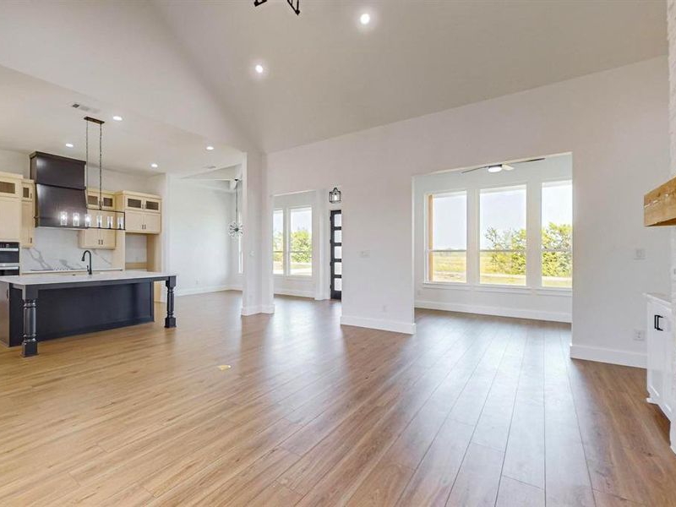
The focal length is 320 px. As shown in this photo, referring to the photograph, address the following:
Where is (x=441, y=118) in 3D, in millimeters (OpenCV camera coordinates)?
(1486, -1931, 4607)

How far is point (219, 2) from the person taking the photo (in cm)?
411

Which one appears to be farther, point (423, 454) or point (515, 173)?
point (515, 173)

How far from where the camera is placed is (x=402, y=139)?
4.93 meters

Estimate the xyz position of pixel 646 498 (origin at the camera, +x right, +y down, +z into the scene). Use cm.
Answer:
(155, 123, 159)

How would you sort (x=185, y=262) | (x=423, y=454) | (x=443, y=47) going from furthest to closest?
1. (x=185, y=262)
2. (x=443, y=47)
3. (x=423, y=454)

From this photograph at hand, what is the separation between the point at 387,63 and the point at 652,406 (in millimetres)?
4423

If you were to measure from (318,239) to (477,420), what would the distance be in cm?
678

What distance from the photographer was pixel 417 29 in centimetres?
368

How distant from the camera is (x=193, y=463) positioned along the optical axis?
1.91m

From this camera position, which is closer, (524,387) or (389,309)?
(524,387)

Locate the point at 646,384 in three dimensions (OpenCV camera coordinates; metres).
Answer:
(2.72, 1.15, 2.79)

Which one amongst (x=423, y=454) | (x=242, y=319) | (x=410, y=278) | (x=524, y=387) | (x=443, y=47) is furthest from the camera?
(x=242, y=319)

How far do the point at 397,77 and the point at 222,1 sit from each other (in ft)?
7.83

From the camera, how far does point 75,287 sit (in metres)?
4.73

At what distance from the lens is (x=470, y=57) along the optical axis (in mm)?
3795

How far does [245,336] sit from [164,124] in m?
3.50

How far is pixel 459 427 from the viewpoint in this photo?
2266 mm

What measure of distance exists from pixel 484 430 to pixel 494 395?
2.07 feet

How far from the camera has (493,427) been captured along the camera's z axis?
2.26 meters

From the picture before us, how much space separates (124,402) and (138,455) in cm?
90

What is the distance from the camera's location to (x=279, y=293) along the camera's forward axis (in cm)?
952

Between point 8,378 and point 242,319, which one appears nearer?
point 8,378
